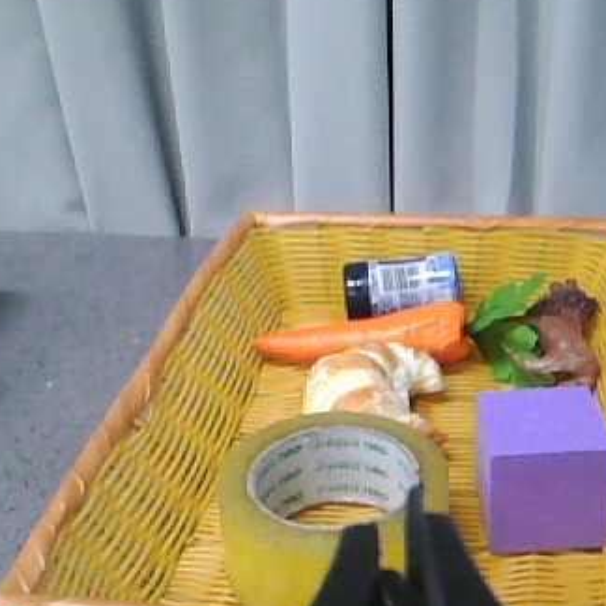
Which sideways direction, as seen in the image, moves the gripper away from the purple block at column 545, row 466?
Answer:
Left.
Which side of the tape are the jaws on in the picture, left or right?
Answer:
Right.
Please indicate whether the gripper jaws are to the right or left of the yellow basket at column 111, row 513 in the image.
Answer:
Right.
